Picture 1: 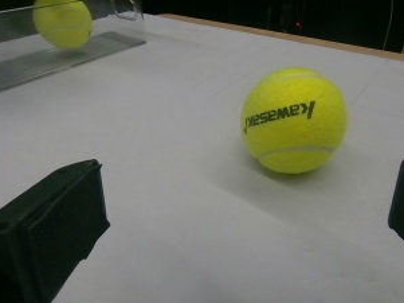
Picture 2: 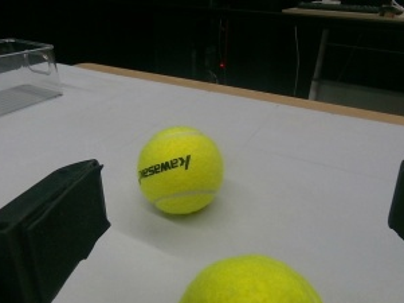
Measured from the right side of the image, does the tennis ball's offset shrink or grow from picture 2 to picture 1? shrink
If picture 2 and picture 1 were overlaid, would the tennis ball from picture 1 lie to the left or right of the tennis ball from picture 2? right
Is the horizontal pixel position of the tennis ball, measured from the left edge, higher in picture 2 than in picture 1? no
